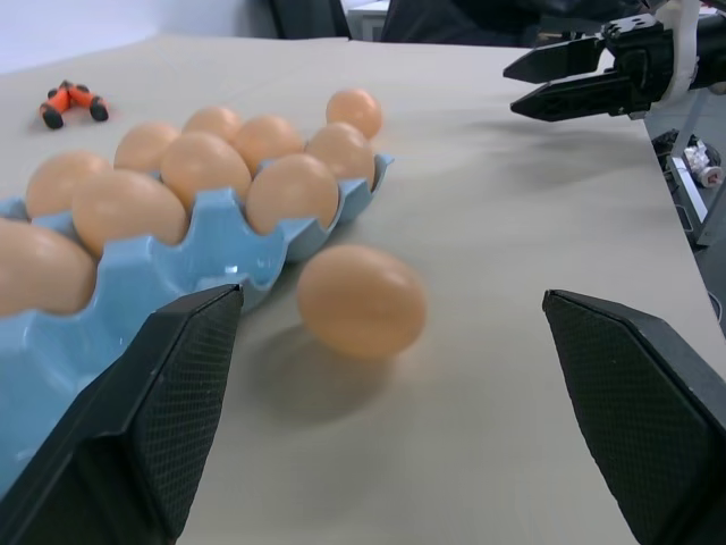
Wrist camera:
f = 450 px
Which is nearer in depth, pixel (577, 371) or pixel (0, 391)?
pixel (577, 371)

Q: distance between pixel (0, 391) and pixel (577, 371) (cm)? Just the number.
16.3

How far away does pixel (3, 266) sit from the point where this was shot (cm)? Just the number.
15.1

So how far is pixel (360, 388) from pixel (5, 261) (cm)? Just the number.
13.2

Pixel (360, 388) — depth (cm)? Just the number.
16.4

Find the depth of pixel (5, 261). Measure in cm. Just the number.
15.2

